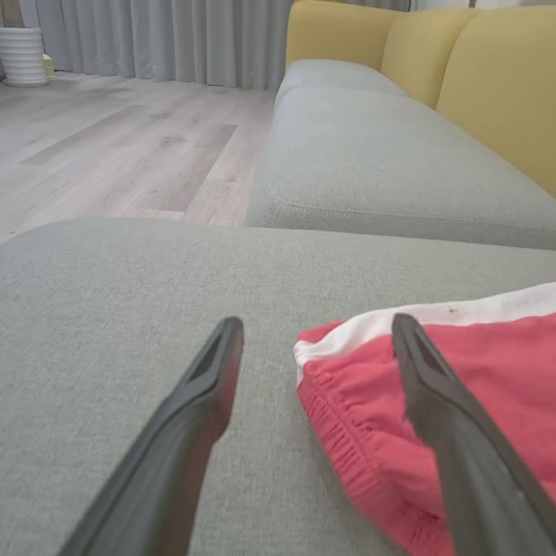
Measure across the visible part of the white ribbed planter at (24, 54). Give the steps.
Physical size: about 28.3 cm
Edge pixels: (0, 58), (43, 52)
Size in the image = sqrt((43 - 0)^2 + (58 - 52)^2) = 43 px
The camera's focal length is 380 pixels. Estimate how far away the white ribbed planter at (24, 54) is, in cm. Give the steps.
Depth = focal length * physical size / size in the image = 380 * 28.3 / 43 = 250.1 cm
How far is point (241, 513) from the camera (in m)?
0.17
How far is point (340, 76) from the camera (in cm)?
171.7
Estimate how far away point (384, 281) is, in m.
0.33
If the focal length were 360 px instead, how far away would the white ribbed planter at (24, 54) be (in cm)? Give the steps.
Depth = focal length * physical size / size in the image = 360 * 28.3 / 43 = 236.9 cm
